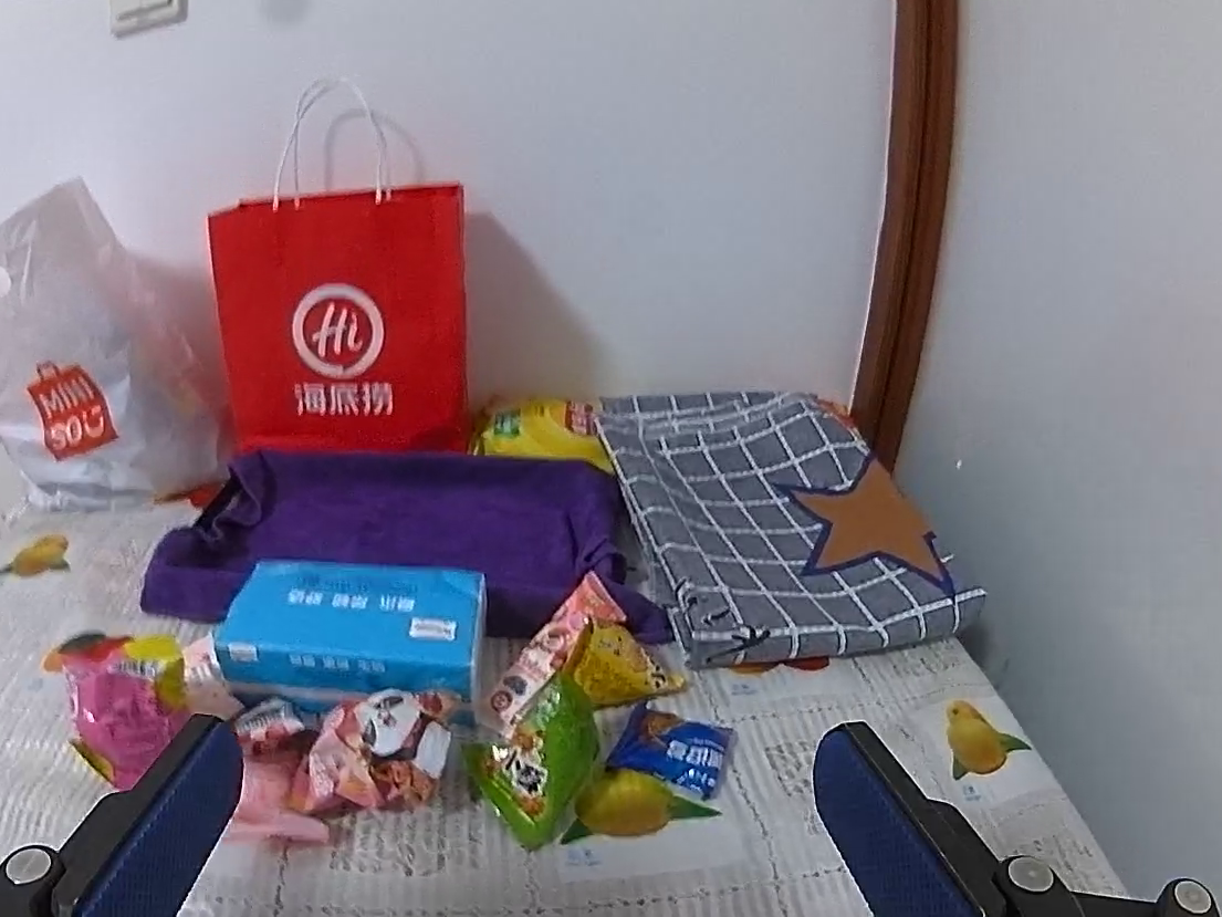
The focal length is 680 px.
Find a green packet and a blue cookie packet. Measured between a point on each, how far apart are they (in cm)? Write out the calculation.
Green packet: pixel (534, 777), depth ≈ 32.6 cm
Blue cookie packet: pixel (681, 751), depth ≈ 35.9 cm
Offset in the image plane ≈ 8.2 cm
Depth offset = 35.9 − 32.6 = 3.3 cm
Straight-line distance = √(offset in the image plane² + depth offset²) = √(8.2² + 3.3²) = 8.8 cm
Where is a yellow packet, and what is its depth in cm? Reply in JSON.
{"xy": [614, 671], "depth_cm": 39.1}
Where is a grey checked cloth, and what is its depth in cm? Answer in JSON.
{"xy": [707, 467], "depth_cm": 62.1}
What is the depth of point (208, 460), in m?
0.630
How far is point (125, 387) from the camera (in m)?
0.534
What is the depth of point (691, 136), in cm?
58.7
